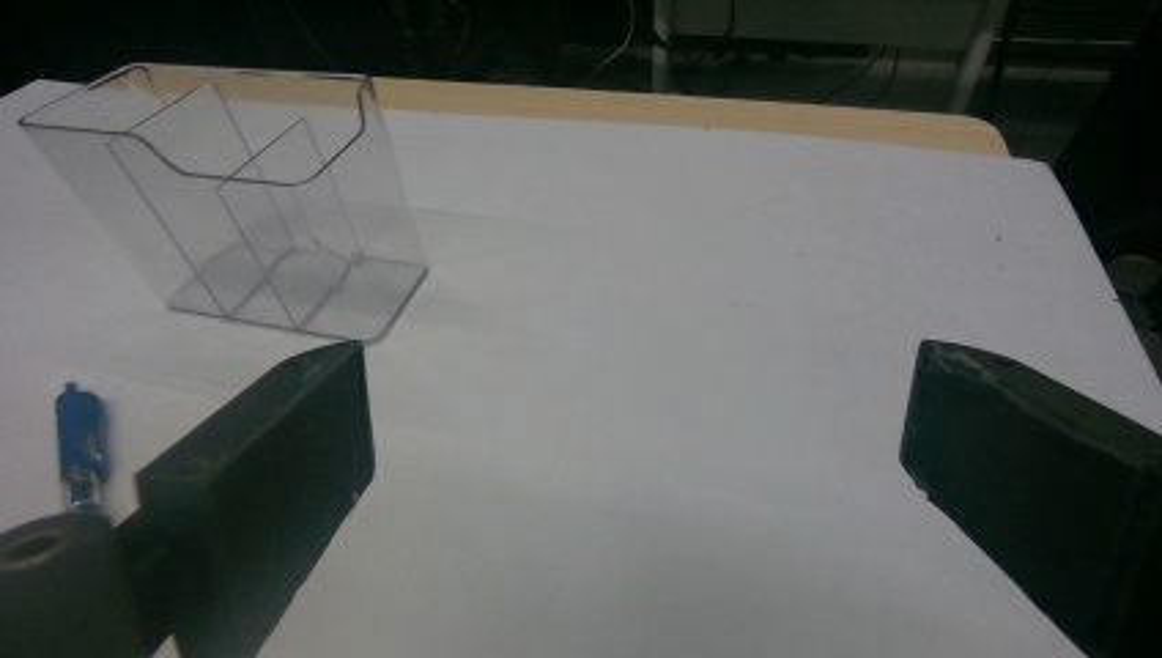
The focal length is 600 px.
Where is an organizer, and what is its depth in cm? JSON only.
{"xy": [256, 206], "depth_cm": 22.8}
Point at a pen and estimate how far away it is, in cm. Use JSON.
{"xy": [78, 437], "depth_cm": 24.0}
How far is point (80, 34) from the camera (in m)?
1.005
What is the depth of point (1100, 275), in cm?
27.7
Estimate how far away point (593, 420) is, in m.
0.239
